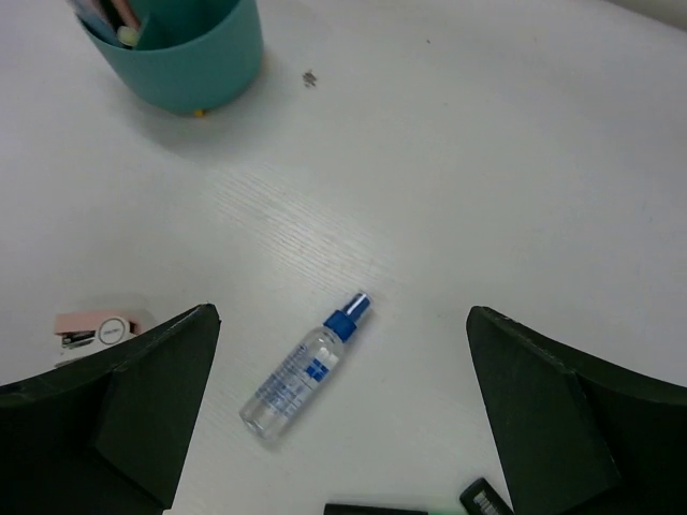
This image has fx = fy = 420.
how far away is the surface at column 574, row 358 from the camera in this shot 0.092 metres
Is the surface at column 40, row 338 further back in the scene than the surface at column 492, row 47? no
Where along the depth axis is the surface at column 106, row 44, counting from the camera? 0.332 metres
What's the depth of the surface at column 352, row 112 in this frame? 0.416 metres
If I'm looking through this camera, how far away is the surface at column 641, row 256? 0.358 metres
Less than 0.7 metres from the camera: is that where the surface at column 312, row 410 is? yes
